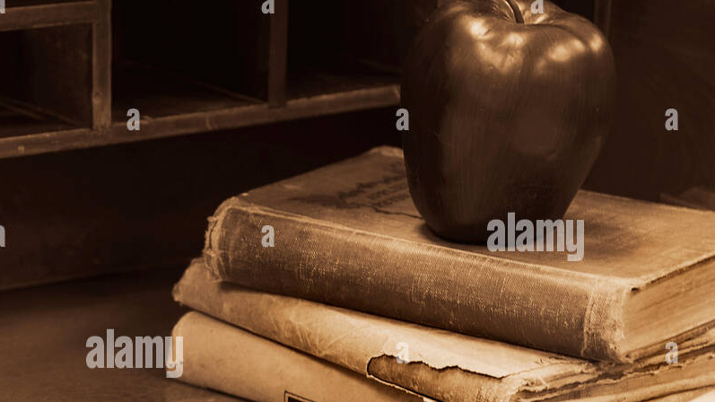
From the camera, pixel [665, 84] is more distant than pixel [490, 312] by 202 millimeters.
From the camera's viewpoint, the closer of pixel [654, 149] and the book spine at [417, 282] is the book spine at [417, 282].
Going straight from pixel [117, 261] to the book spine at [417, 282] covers 325 millimeters.
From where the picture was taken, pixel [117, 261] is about 1168 millimeters away.
